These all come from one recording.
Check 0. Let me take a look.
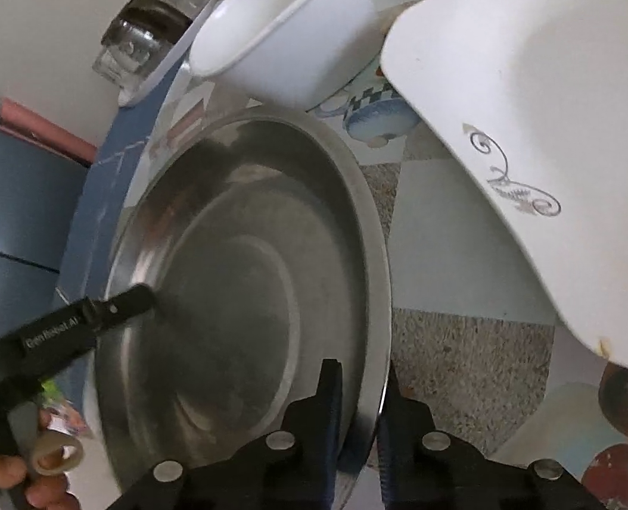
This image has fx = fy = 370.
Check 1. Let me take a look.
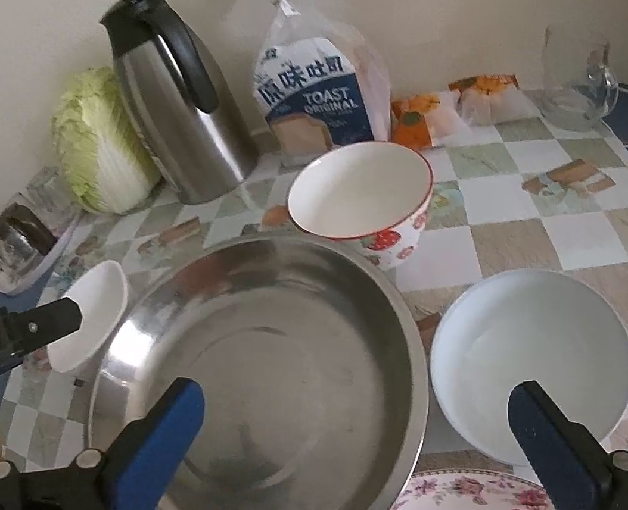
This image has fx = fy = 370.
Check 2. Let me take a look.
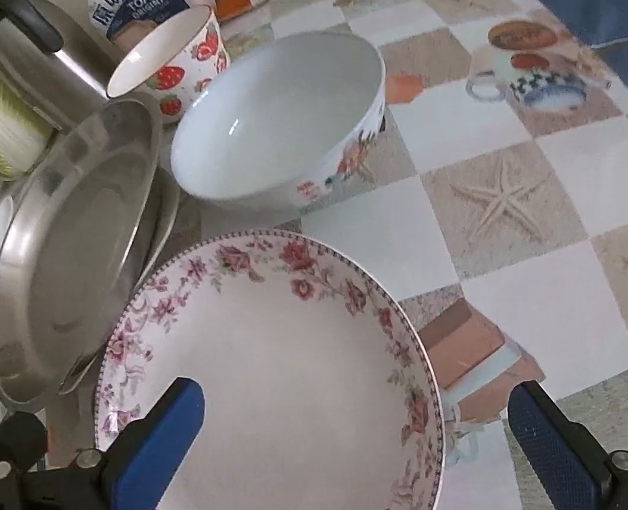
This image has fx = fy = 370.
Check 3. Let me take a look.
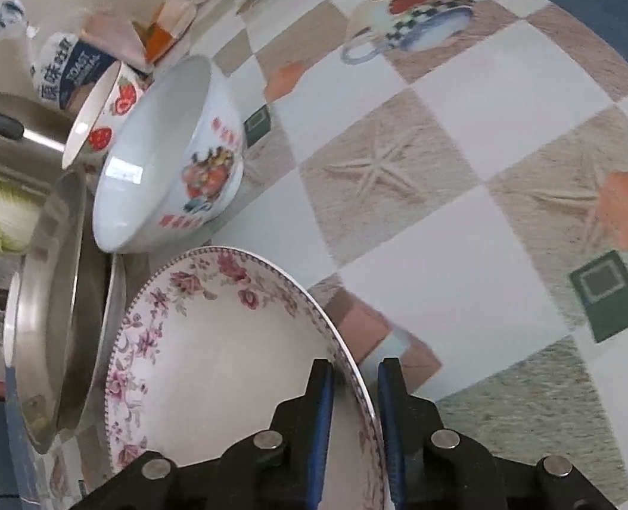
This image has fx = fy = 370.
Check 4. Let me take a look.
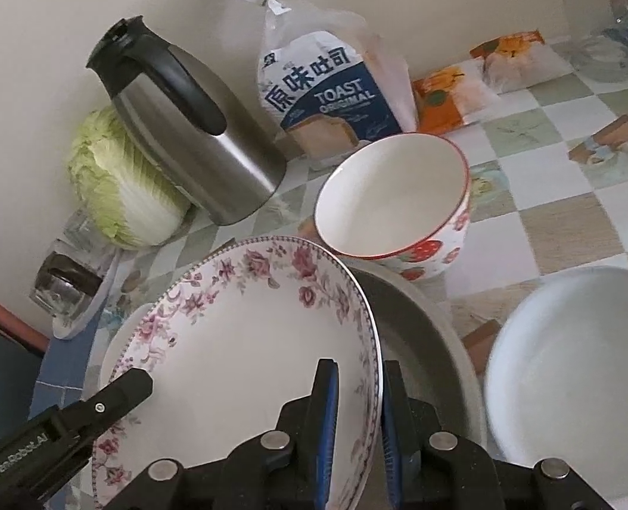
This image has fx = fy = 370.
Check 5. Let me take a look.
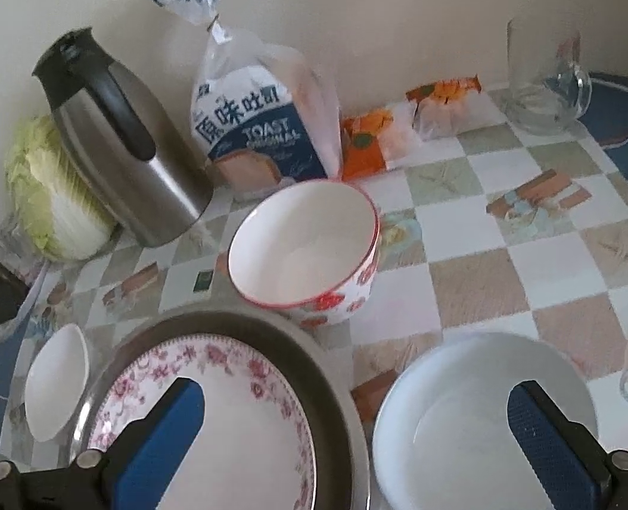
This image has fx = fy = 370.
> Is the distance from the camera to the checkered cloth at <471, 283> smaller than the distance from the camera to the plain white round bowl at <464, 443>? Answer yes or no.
No
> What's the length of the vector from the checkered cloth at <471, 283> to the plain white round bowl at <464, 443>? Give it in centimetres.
12.3cm
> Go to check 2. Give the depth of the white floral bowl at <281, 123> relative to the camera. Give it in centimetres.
20.1cm
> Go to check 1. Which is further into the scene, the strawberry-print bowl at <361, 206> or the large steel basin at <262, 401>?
The strawberry-print bowl
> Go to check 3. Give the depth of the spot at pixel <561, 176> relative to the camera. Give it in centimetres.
10.4cm
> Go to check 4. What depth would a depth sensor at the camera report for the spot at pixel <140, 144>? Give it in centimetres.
37.7cm
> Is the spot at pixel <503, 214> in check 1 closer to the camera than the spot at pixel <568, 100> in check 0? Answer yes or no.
No
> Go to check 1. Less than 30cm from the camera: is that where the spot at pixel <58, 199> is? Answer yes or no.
No
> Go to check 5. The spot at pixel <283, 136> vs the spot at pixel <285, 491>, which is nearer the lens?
The spot at pixel <285, 491>
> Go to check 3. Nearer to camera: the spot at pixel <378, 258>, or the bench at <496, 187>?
The bench at <496, 187>
